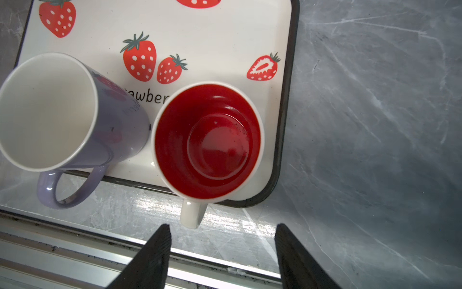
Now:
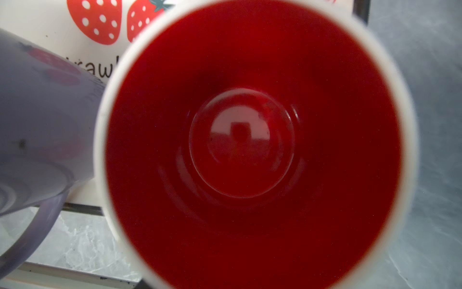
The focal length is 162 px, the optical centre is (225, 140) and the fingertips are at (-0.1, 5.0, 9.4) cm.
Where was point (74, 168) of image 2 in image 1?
[114, 150]
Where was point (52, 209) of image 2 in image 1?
[97, 176]
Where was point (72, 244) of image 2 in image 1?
[97, 209]
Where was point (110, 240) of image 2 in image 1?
[125, 207]
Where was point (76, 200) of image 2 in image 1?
[111, 174]
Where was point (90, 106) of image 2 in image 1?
[130, 114]
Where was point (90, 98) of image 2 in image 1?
[131, 110]
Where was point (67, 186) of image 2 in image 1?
[107, 161]
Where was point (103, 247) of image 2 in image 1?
[119, 212]
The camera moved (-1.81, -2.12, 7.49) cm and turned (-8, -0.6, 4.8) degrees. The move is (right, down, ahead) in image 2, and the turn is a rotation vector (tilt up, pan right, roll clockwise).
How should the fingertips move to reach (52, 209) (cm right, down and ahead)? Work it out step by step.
Match in image 1: (97, 176)
Lens distortion: small
With the camera's turn undone = (97, 176) rotated by (8, 0.6, -4.8) degrees = (105, 163)
Shift in x = 105 - 52 = 53 px
Pixels from centre = 105 - 225 = -120 px
Depth = (focal length · move right - pixels from centre · move ahead) / shift = (162 · (-1.81) - (-120) · 7.49) / 53 = (-293.22 - (-898.8)) / 53 = 605.58 / 53 = 11.4 cm
Right of the camera ≈ -12.2 cm
Down from the camera ≈ 4.6 cm
From the fingertips = (right, down, depth) - fingertips = (-12.2, 4.6, 11.4) - (-0.1, 5.0, 9.4) = (-12.1, -0.4, 2.0) cm
Would the fingertips close on that exact spot? no
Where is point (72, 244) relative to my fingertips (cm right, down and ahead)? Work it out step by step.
Match in image 1: (97, 209)
Lens distortion: small
With the camera's turn undone = (97, 209) rotated by (8, 0.6, -4.8) degrees = (111, 193)
Shift in y = 193 - 244 = -51 px
Pixels from centre = 193 - 140 = 53 px
Depth = (focal length · move down - pixels from centre · move ahead) / shift = (162 · (-2.12) - 53 · 7.49) / (-51) = (-343.44 - 396.97) / (-51) = -740.41 / (-51) = 14.5 cm
Right of the camera ≈ -13.7 cm
Down from the camera ≈ 8.8 cm
From the fingertips = (right, down, depth) - fingertips = (-13.7, 8.8, 14.5) - (-0.1, 5.0, 9.4) = (-13.6, 3.8, 5.1) cm
Would the fingertips close on that exact spot? no
